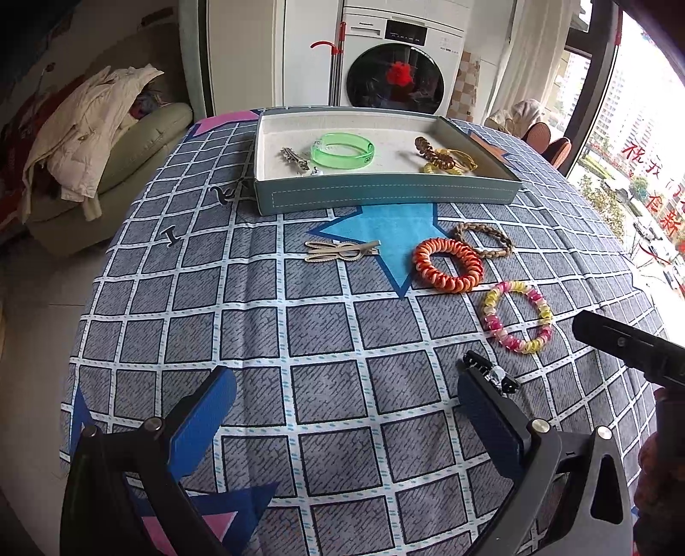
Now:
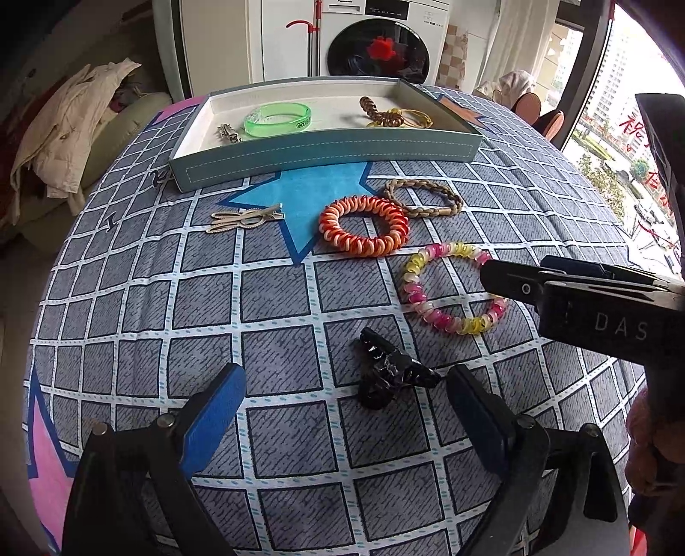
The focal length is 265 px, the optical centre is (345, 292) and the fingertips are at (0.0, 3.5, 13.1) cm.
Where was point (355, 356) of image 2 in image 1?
[459, 373]
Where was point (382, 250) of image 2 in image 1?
[467, 288]
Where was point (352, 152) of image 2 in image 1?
[421, 194]
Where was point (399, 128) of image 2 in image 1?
[457, 175]
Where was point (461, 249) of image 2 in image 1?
[518, 286]
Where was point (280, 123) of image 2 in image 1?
[348, 156]
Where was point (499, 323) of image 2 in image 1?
[547, 344]
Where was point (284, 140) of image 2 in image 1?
[366, 178]
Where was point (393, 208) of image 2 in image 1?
[469, 251]
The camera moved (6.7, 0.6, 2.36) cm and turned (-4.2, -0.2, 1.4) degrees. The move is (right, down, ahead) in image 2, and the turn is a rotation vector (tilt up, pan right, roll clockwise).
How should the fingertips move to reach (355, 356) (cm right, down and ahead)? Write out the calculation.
Same point in image 1: (459, 373)
Lens distortion: too large to triangulate
Depth ≈ 12.5 cm
Right of the camera = (x − centre x) × depth ÷ focal length = (355 − 345) × 12.5 ÷ 265 = 0.5 cm
Down from the camera = (y − centre y) × depth ÷ focal length = (356 − 292) × 12.5 ÷ 265 = 3.0 cm
Offset = (right, down, depth) − fingertips = (0.5, 3.0, 12.5) − (0.0, 3.5, 13.1) = (0.5, -0.5, -0.6) cm
Is that point where the fingertips would close? yes
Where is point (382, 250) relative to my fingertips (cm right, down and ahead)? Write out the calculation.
Same point in image 1: (467, 288)
Lens distortion: too large to triangulate
Depth ≈ 15.2 cm
Right of the camera = (x − centre x) × depth ÷ focal length = (382 − 345) × 15.2 ÷ 265 = 2.1 cm
Down from the camera = (y − centre y) × depth ÷ focal length = (250 − 292) × 15.2 ÷ 265 = -2.4 cm
Offset = (right, down, depth) − fingertips = (2.1, -2.4, 15.2) − (0.0, 3.5, 13.1) = (2.1, -5.9, 2.1) cm
Is that point where the fingertips would close? no
